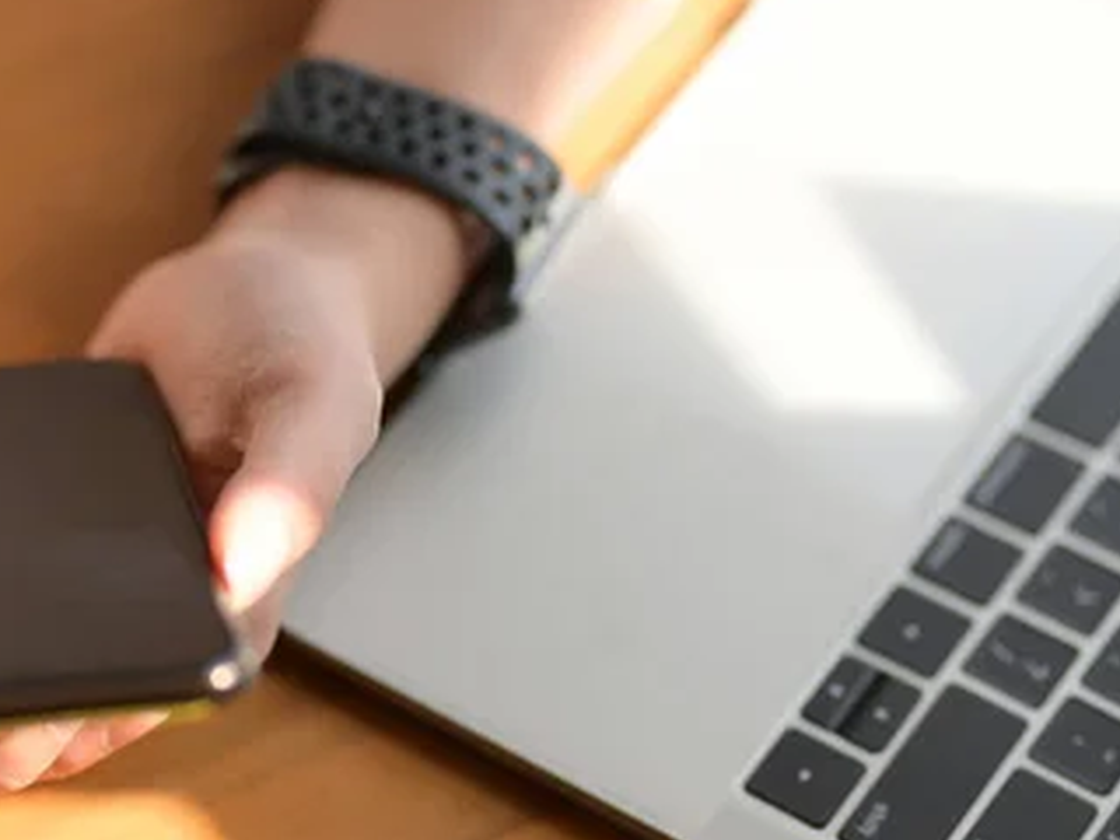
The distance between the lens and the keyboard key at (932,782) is 59.3 cm.
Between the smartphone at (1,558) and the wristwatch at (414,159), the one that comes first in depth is the smartphone.
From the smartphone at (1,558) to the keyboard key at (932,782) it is 16.1 cm.
